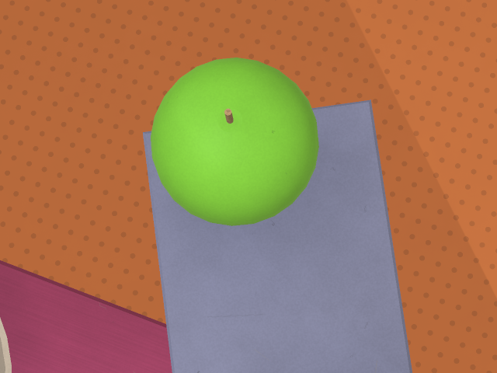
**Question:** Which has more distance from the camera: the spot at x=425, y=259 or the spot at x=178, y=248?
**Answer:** The spot at x=425, y=259

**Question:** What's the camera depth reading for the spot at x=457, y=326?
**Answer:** 1.94 m

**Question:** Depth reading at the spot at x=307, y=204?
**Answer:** 0.80 m

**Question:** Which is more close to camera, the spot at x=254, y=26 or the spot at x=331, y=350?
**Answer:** The spot at x=331, y=350

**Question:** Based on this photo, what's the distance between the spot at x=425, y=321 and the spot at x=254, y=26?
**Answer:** 0.32 m

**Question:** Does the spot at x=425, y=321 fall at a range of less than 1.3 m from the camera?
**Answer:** Nope

